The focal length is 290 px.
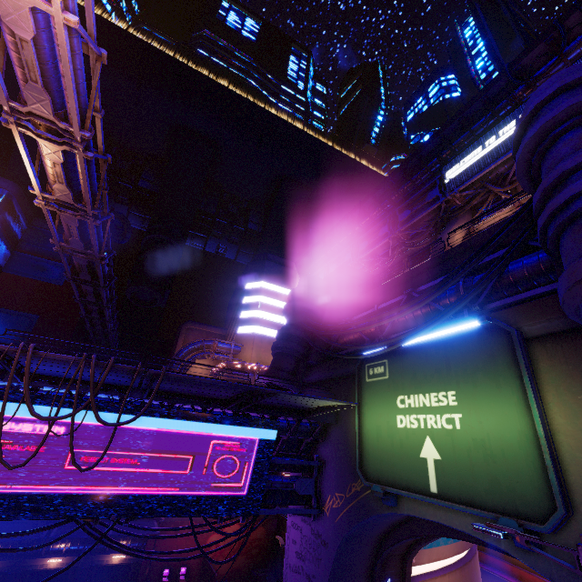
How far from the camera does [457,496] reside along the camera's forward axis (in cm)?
927

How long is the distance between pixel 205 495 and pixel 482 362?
12.7 metres

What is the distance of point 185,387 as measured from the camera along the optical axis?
12203 mm

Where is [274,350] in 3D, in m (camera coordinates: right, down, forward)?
(-1.14, 4.04, 19.72)

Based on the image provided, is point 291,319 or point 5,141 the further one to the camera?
point 5,141

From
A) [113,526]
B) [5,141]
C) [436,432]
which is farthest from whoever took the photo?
[5,141]

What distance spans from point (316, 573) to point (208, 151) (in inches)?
2766

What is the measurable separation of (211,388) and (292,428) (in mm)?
6064

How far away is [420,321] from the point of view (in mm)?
14039

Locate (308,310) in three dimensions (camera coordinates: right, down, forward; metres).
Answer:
(1.27, 1.40, 20.83)

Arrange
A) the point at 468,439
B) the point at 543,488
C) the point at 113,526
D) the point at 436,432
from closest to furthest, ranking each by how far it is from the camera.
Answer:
the point at 543,488, the point at 468,439, the point at 436,432, the point at 113,526

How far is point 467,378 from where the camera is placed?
10023 mm

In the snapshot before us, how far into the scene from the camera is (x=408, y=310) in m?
11.7

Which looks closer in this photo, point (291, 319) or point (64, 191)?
point (64, 191)

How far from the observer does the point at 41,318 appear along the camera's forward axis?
40625mm

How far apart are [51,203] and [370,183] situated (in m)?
75.7

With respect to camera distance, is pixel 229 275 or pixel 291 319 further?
pixel 229 275

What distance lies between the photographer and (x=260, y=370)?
4025 centimetres

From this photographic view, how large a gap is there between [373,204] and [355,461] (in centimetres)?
3756

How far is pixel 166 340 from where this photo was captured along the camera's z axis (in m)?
59.3

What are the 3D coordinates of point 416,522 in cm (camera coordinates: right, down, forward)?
(580, 1073, 1349)

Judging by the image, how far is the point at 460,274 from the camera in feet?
33.1

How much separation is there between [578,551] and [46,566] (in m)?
38.5
